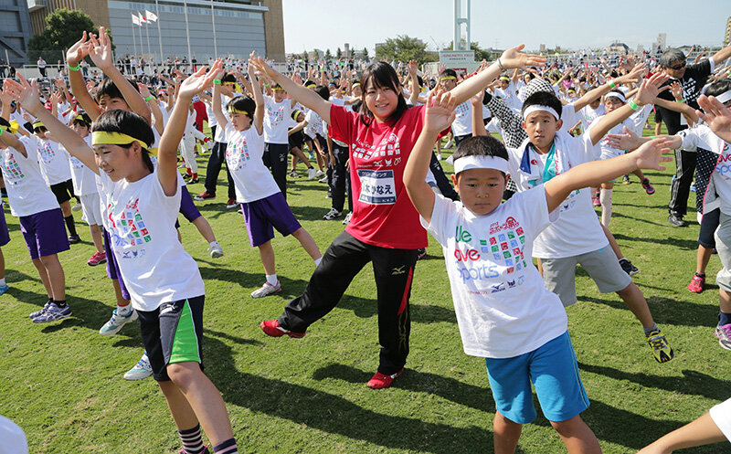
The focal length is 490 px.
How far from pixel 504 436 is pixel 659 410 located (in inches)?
55.1

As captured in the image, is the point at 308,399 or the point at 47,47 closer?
the point at 308,399

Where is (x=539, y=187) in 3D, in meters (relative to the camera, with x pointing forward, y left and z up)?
(2.42, -0.86, 0.19)

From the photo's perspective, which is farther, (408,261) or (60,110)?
(60,110)

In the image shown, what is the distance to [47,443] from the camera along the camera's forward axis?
3.25m

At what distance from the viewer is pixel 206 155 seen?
53.7 feet

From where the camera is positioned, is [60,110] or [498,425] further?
[60,110]

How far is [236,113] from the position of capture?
5.69m

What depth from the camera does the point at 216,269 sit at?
648cm

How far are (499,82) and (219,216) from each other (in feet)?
20.2

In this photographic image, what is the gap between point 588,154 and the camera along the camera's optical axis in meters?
3.59

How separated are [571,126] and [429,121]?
313cm

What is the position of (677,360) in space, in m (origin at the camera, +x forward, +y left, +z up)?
(3.82, -2.42, -1.04)

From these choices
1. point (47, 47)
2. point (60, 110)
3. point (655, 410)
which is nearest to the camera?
point (655, 410)

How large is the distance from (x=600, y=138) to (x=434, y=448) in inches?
92.9

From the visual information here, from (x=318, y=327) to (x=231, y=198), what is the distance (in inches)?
231

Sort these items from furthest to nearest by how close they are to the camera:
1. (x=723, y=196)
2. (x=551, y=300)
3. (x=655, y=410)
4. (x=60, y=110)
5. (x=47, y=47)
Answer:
(x=47, y=47) > (x=60, y=110) > (x=723, y=196) > (x=655, y=410) > (x=551, y=300)

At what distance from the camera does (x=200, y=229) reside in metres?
6.40

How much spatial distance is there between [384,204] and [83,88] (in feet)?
8.43

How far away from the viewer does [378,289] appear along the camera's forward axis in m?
3.59

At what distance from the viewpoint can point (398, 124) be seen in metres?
3.30

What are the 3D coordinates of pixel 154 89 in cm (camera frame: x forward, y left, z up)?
(2609, 1118, 727)

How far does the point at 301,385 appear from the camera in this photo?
3.77m
